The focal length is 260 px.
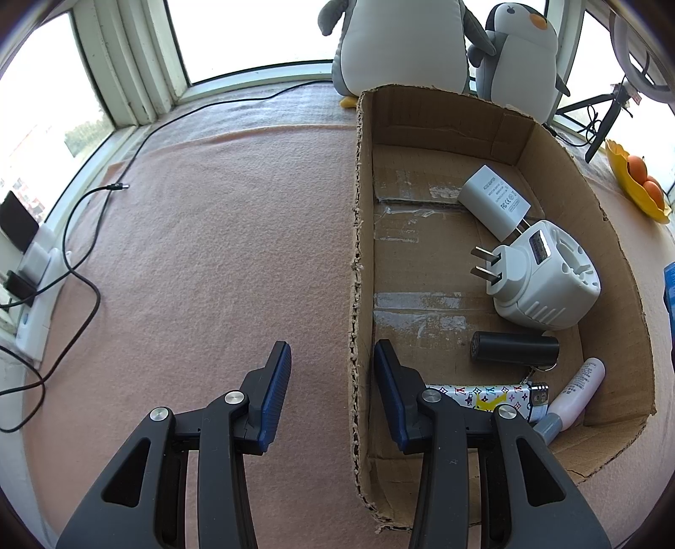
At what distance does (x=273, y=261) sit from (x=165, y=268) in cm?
8.7

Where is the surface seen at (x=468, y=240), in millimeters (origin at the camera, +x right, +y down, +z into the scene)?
(93, -28, 160)

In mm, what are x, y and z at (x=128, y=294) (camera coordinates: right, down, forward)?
(-158, 9, 156)

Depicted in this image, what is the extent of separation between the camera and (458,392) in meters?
0.103

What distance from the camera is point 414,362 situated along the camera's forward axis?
0.125m

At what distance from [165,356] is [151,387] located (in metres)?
0.023

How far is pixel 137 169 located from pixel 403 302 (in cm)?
33.9

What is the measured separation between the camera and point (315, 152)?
21.6 cm

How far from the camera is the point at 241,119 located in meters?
0.271

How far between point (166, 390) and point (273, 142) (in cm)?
23.5

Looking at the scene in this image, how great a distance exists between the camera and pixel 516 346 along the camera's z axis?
4.13 inches

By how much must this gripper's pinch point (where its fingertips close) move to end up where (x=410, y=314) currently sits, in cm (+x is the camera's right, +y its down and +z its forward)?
(4.3, -1.7, 0.7)

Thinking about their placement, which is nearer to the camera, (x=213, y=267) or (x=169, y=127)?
(x=213, y=267)

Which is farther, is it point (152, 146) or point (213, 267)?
point (152, 146)

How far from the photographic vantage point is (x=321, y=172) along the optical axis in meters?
0.202

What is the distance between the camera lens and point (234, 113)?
283mm

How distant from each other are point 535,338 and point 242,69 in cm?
52.4

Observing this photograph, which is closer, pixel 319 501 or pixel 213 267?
pixel 319 501

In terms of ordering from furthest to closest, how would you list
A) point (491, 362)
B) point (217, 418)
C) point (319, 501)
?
point (491, 362) > point (319, 501) > point (217, 418)

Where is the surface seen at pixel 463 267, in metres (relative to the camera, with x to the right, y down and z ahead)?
(0.082, -0.009, 0.150)

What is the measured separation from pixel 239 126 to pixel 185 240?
0.178 m

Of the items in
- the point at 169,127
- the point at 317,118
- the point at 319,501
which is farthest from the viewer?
the point at 169,127

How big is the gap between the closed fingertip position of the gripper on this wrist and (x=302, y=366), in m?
0.018

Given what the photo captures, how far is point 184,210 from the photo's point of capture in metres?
0.192

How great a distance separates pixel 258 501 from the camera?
0.314ft

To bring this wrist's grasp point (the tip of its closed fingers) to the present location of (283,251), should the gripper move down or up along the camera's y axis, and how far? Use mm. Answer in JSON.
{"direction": "up", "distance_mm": 54}

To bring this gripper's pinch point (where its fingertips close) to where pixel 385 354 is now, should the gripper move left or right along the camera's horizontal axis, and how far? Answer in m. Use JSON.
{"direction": "right", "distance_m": 0.022}
